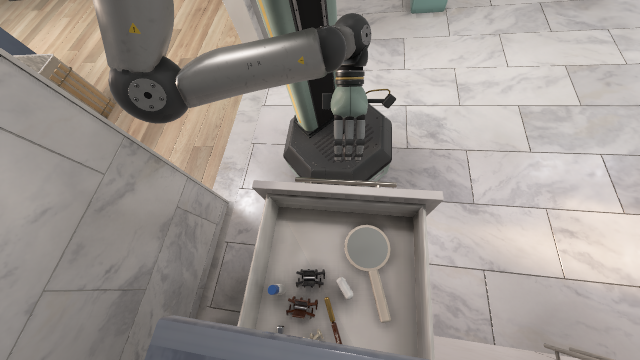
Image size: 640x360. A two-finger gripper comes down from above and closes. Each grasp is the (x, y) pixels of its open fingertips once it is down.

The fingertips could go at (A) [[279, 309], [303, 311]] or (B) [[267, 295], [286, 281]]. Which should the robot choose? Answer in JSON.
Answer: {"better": "B", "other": "misses"}

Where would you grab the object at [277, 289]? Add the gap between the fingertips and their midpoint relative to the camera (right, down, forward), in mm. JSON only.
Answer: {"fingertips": [[277, 299], [278, 279]], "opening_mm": 39, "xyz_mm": [-87, 227, 488]}

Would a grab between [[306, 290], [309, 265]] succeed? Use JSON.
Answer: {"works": true}

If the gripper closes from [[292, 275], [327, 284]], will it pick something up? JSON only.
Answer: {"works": true}

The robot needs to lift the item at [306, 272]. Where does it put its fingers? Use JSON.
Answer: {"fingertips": [[310, 265], [311, 291]]}

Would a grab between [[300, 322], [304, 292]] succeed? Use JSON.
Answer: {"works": true}

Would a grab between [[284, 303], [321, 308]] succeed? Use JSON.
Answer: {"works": false, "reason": "blocked"}

